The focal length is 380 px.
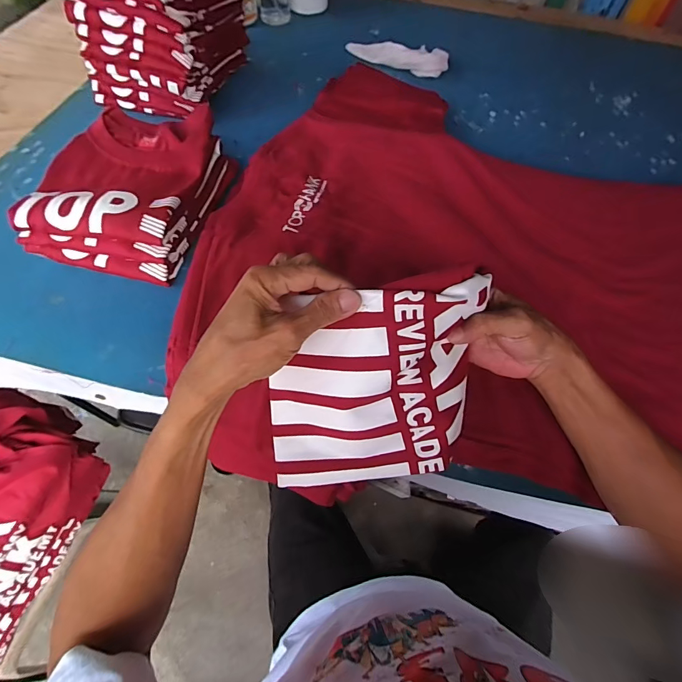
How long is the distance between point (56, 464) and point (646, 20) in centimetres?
174.8

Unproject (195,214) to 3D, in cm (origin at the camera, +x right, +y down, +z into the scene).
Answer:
(-20.0, -17.4, 52.1)

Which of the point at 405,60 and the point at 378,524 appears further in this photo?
the point at 378,524

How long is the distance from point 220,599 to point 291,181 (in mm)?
1138

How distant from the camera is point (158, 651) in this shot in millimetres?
998

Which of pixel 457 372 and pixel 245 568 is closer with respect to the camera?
pixel 457 372

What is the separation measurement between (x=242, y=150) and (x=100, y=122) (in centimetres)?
20.5

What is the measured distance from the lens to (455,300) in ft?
0.95

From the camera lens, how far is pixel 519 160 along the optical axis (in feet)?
2.24

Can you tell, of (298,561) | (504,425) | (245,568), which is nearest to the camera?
(504,425)

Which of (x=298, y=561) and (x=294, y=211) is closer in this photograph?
(x=294, y=211)

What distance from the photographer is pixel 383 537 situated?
1.23m

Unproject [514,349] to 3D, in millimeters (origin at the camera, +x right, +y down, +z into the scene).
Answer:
(154, 7, 335)

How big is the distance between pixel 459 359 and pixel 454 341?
0.075 ft

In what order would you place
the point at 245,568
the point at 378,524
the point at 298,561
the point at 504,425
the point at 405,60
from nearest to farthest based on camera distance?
the point at 504,425 → the point at 298,561 → the point at 405,60 → the point at 245,568 → the point at 378,524

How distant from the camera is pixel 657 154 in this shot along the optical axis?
71.4 centimetres

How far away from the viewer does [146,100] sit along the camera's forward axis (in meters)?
0.66

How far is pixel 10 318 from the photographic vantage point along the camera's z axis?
46.3cm

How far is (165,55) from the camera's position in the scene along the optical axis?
59.2cm

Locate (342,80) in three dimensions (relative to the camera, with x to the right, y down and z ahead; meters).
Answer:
(0.003, -0.473, 0.687)

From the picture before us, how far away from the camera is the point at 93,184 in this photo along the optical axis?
0.50m

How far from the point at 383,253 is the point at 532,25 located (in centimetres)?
92.7

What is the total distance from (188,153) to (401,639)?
2.043ft
